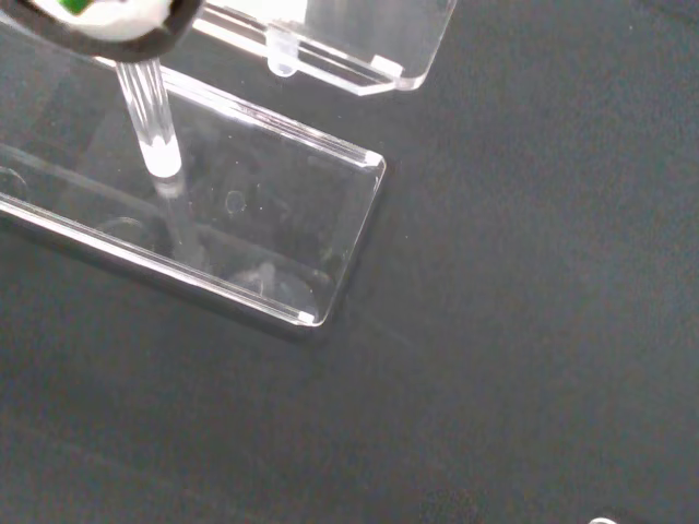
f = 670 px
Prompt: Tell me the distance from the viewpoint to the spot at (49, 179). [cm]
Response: The camera is 31.7 cm from the spot at (49, 179).

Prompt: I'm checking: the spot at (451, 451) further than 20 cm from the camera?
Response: Yes

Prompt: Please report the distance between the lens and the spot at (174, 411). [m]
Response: It's 0.292 m away.

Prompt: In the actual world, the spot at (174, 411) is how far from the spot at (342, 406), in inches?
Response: Close to 2.9 in.

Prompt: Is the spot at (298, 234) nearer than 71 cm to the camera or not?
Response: Yes

